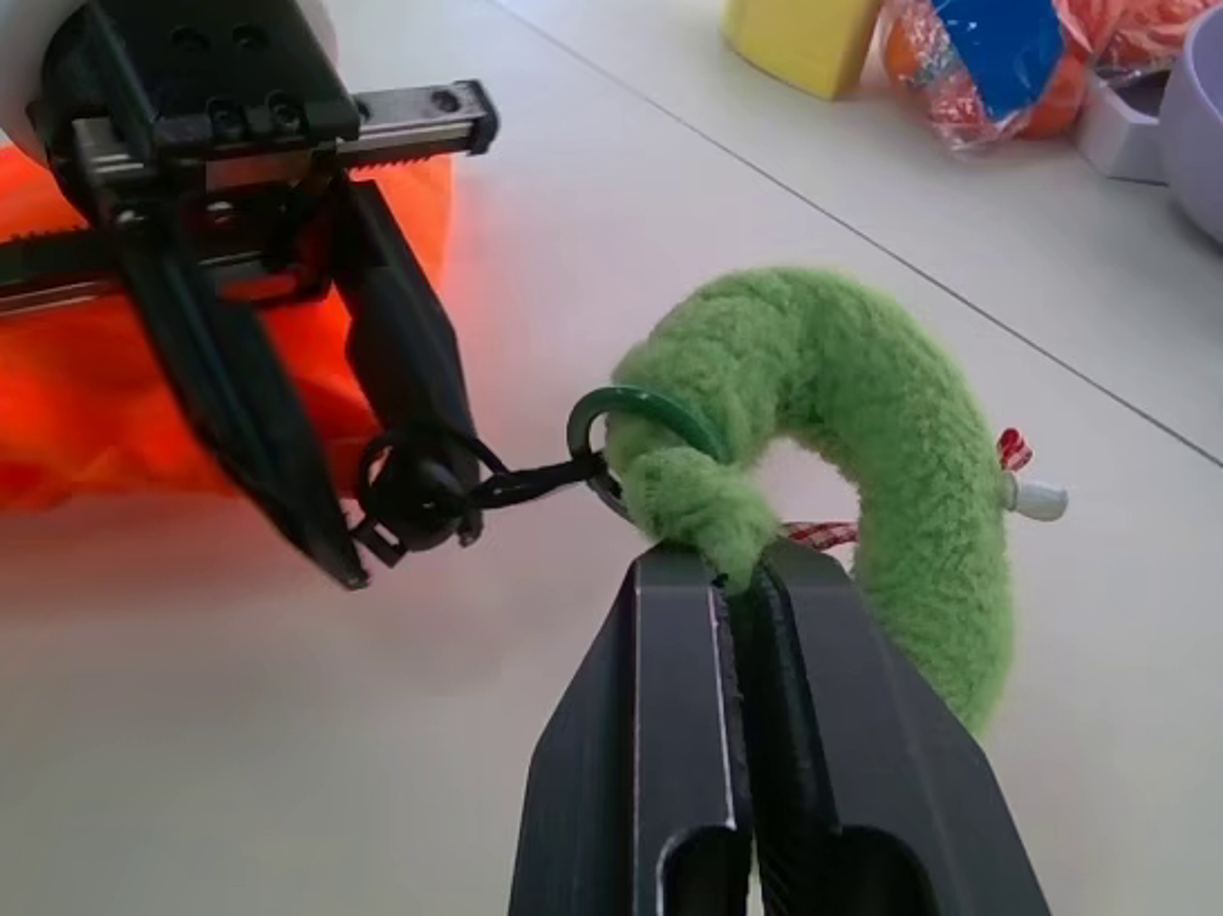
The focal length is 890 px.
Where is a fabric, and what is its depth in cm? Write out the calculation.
Pixel: (807, 354)
Edges: (643, 345), (1006, 558)
Span in the image = √((1006 − 643)² + (558 − 345)²) = 421 px
Physical span ≈ 5.7 cm
Depth = focal length × physical span / span in the image = 890 × 5.7 / 421 = 12.0 cm
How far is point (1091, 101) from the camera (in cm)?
38.6
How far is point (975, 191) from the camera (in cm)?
37.3
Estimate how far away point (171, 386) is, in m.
0.149
